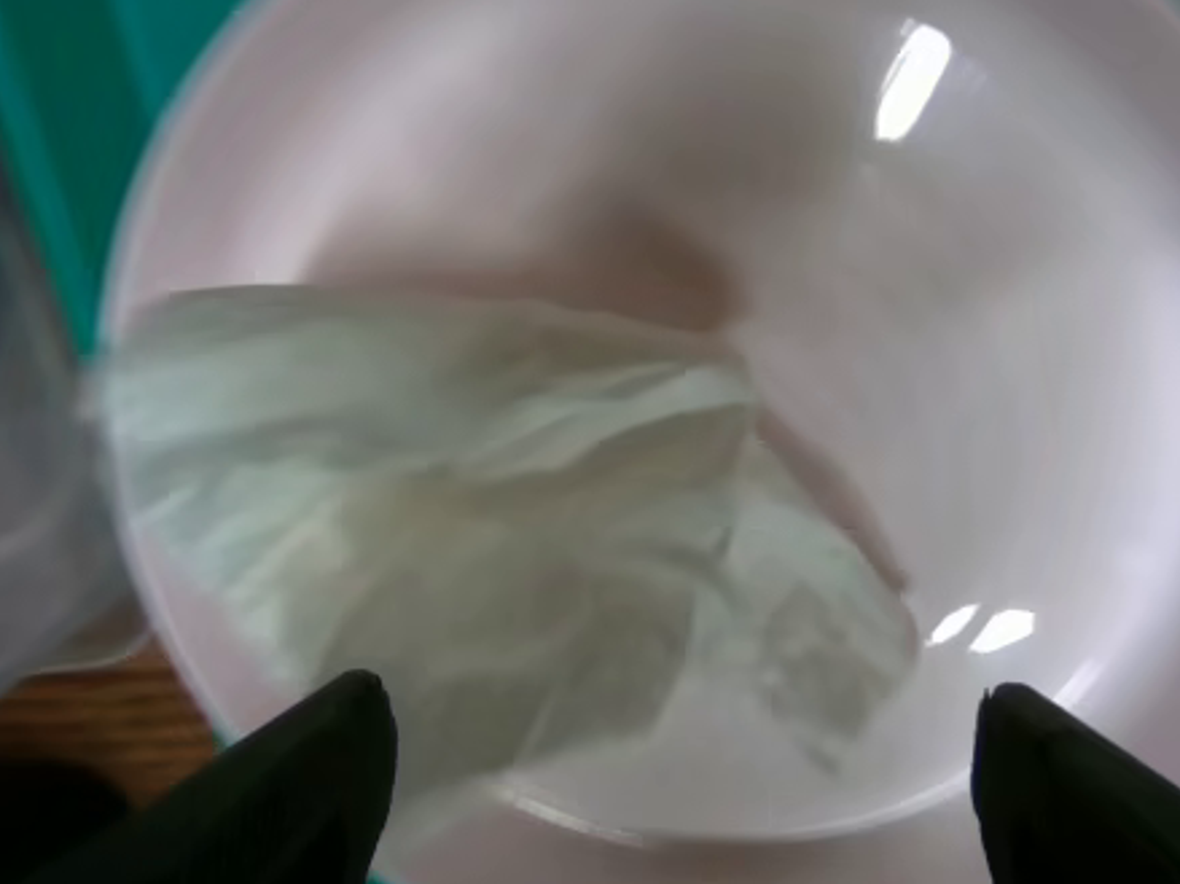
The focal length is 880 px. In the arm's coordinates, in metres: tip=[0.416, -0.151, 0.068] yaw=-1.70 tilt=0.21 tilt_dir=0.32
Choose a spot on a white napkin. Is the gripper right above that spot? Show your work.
White napkin: at (466, 493)
Where the gripper would land: (715, 520)
Offset right in the picture ≈ -0.041 m
Offset up in the picture ≈ 0.007 m
Picture right, in the arm's axes = (cos(yaw), sin(yaw)) = (cos(-1.70), sin(-1.70)) = (-0.129, -0.992)
Picture up, in the arm's axes = (-sin(yaw), cos(yaw)) = (0.992, -0.129)
Move = offset right × picture right + offset up × picture up = -0.041 × (-0.129, -0.992) + 0.007 × (0.992, -0.129) = (0.012, 0.040) m
New position = tip + move = (0.416, -0.151) + (0.012, 0.040) = (0.428, -0.111) m
Length of the move = √(0.012² + 0.040²) = 0.042 m
Lined up (within 0.02 m)? 0.042 ≥ 0.02, so no
